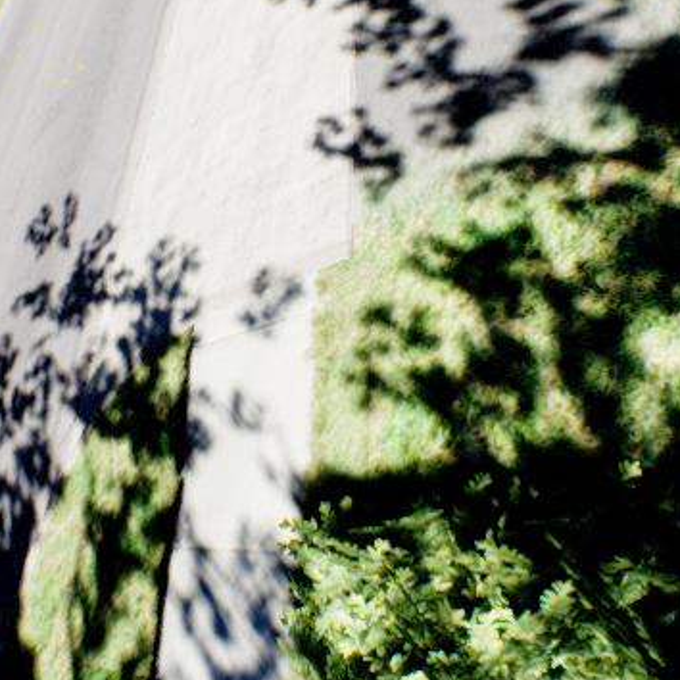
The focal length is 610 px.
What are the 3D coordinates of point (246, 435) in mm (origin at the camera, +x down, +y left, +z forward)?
(700, 735, 4765)

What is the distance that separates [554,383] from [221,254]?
10.8 ft

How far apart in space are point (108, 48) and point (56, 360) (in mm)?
6092

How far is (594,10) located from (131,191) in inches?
211

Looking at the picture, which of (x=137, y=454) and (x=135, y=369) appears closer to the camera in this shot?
(x=137, y=454)

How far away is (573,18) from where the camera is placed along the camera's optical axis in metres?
4.50

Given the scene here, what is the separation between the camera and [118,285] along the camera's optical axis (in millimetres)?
6713

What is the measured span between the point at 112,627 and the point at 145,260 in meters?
3.53

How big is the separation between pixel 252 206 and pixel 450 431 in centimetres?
299

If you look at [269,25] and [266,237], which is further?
[269,25]

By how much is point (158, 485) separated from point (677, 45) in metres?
4.88

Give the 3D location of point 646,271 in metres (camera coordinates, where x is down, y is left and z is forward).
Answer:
(-0.41, -1.68, 3.66)

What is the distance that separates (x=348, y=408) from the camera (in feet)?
14.3

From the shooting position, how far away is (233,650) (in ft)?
13.8

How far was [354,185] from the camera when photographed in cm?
519

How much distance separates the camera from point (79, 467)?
19.1 feet

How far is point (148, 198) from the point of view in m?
7.02

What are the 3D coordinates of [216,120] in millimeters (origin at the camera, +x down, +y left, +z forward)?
(-2556, 1443, 6730)

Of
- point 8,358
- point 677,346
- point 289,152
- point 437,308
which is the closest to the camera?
point 677,346

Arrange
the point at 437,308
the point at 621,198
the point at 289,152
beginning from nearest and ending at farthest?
the point at 621,198
the point at 437,308
the point at 289,152

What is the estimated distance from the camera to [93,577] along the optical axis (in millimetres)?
5177

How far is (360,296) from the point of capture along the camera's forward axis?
4693mm
